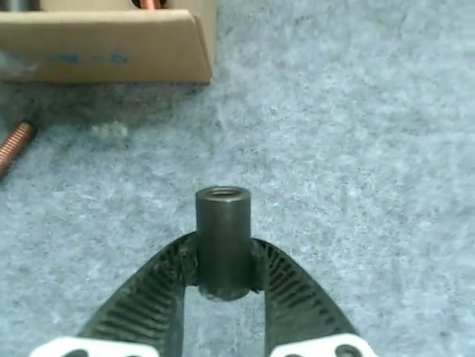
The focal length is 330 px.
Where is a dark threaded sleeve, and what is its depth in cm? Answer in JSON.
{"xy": [222, 239], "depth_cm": 10.9}
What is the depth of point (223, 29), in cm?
17.7
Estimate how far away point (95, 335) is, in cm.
7.6
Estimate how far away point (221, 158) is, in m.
0.166
